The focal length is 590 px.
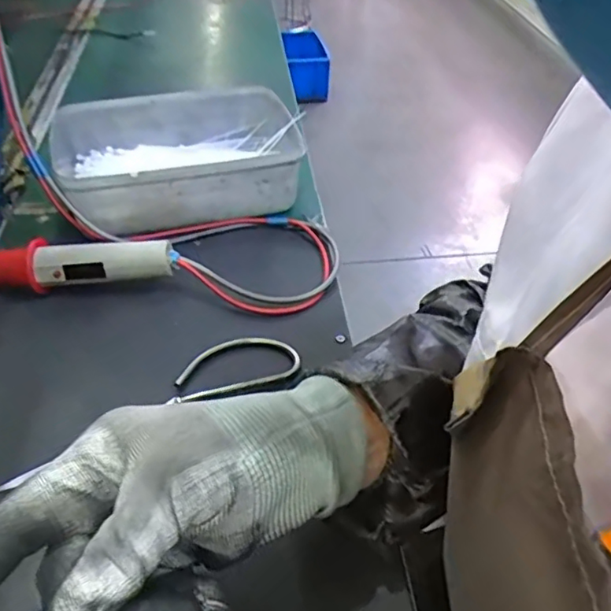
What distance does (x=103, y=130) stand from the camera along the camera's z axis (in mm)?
613

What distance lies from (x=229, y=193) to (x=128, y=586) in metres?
0.384

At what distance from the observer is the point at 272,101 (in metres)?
0.612

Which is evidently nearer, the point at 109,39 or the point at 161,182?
the point at 161,182

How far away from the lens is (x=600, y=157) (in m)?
0.215

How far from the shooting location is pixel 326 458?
9.75 inches

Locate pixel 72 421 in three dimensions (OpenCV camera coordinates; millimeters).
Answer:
(-164, 82, 414)

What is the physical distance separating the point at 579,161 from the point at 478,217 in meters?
1.675

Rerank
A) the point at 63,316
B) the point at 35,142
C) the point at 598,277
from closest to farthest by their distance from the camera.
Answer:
the point at 598,277
the point at 63,316
the point at 35,142

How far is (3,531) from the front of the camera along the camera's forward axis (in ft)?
0.692

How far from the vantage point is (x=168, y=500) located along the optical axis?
0.677ft

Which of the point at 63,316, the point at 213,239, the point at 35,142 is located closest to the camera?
the point at 63,316

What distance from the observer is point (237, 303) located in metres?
0.471

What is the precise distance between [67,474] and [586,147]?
0.755 feet

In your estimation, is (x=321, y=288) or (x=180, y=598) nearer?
(x=180, y=598)

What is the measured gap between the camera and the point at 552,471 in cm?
17.2

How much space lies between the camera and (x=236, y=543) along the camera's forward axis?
233 millimetres

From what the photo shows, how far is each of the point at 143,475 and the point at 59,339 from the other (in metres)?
0.280

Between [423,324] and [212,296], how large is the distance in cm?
19.8

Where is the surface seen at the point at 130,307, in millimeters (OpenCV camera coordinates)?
(-140, 2, 469)

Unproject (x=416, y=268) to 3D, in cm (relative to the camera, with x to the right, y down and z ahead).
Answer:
(31.2, -10.3, 164.7)

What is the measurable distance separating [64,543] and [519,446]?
0.557ft

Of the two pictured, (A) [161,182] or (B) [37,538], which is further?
(A) [161,182]
